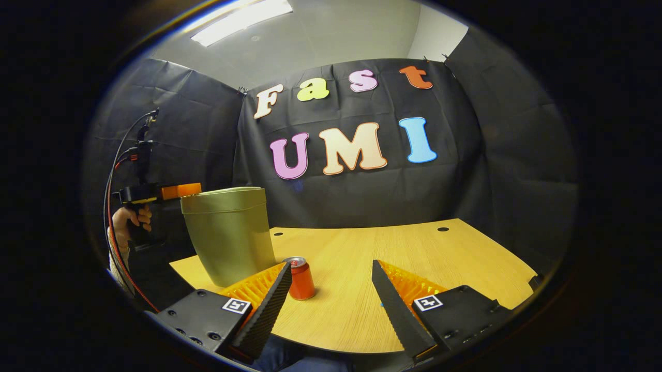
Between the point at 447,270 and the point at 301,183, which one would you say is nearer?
the point at 447,270

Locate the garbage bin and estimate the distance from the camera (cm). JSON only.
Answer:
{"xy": [227, 232], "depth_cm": 29.3}

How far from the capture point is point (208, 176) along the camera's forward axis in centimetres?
89.6

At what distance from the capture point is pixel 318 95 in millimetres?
874

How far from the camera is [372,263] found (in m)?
0.437

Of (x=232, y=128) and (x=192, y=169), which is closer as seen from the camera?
(x=192, y=169)

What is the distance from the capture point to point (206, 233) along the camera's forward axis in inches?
11.20

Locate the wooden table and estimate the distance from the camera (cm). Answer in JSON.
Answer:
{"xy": [413, 253], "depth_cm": 44.4}

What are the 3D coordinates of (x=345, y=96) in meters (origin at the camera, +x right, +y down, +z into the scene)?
(0.119, -0.707, 0.814)

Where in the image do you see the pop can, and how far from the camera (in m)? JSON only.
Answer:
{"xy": [300, 278], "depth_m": 0.287}

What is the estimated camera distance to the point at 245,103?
1.059 m

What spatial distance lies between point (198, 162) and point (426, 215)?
4.472 feet

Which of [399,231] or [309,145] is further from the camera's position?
[309,145]

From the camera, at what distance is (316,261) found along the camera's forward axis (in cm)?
48.9

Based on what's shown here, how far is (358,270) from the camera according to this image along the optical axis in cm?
40.6

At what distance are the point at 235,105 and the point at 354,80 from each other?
95.3 centimetres

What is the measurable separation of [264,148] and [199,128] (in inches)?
20.65

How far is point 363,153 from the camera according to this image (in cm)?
81.0

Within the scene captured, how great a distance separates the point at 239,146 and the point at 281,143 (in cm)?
35.9

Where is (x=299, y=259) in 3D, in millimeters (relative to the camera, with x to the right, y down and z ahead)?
(-51, 125, 308)
